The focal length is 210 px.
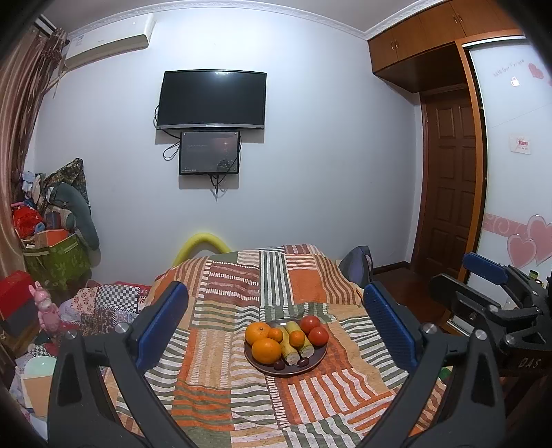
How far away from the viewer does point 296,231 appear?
1637 millimetres

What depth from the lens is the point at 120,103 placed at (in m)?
1.031

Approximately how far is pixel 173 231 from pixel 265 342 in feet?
3.968

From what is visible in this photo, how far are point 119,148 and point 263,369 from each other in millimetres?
1546

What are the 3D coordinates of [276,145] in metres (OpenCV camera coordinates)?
(0.000, -0.550, 1.446)

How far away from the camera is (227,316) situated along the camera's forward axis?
54.5cm

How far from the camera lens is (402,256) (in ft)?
6.990

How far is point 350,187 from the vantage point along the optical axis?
1700 millimetres

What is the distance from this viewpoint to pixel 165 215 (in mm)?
1325

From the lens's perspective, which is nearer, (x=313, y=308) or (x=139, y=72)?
(x=313, y=308)

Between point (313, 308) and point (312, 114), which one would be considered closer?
point (313, 308)

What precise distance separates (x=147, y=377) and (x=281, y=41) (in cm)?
204.5

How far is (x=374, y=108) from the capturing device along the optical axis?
5.292ft

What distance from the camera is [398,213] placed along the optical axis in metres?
1.955

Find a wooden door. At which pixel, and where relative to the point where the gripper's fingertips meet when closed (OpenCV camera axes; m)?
(449, 193), offset (1.689, -0.319, 1.415)

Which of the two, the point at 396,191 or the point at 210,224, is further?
the point at 396,191

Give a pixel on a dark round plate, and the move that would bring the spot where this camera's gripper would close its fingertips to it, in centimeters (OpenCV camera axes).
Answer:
(316, 362), offset (8.4, 26.0, 23.9)

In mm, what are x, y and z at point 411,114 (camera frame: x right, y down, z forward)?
(1491, -1199, 1765)

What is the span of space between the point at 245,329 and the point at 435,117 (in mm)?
2452

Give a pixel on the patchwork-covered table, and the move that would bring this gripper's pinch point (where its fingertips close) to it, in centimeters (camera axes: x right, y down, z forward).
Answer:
[214,331], offset (-16.2, 25.2, 35.8)
